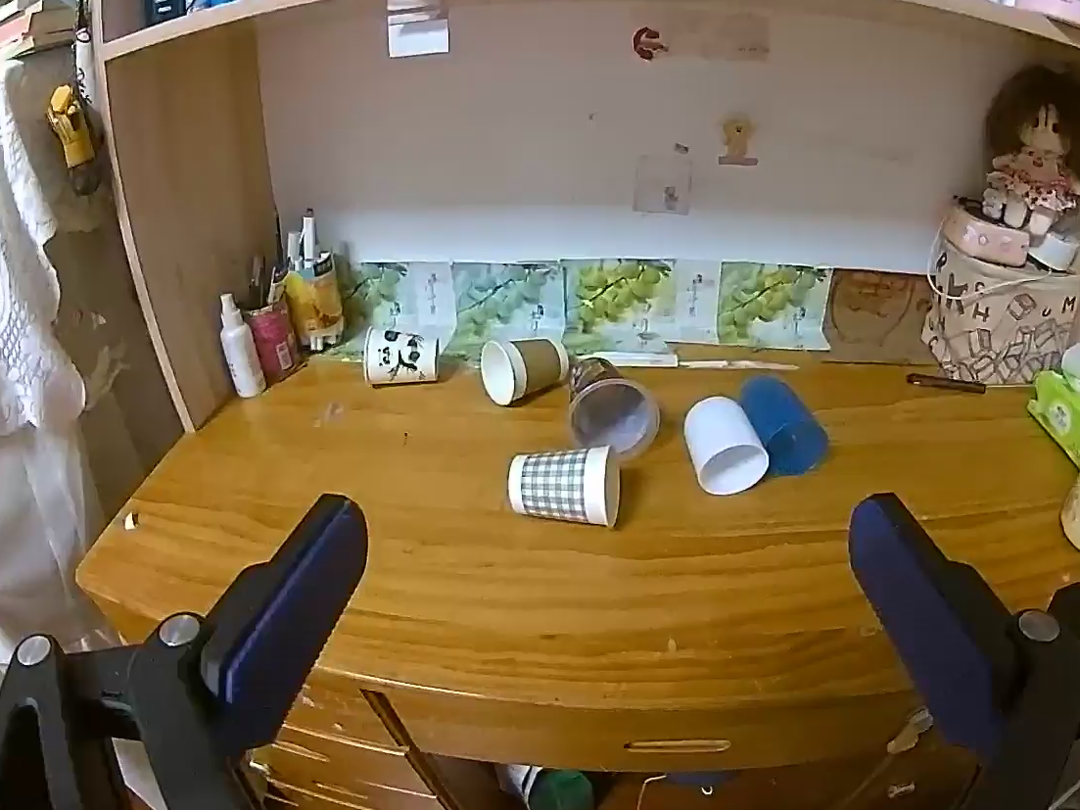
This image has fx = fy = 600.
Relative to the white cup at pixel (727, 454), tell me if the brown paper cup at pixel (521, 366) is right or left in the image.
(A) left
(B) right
A
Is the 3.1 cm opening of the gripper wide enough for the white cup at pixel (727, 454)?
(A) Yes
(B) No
B
